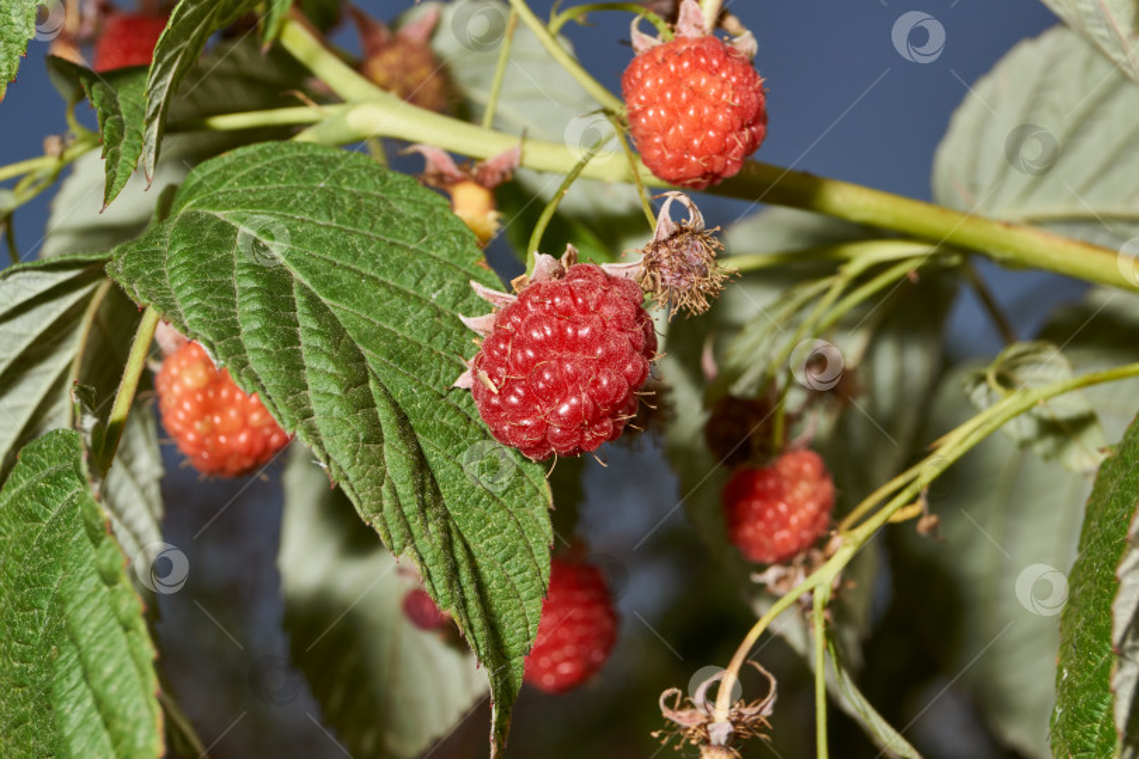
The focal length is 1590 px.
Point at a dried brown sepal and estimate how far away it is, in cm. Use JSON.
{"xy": [682, 262], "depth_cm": 16.4}
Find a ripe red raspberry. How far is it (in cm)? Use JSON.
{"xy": [564, 363], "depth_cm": 15.2}
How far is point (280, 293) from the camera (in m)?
0.151
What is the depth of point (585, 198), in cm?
22.7
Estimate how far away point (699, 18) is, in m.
0.171
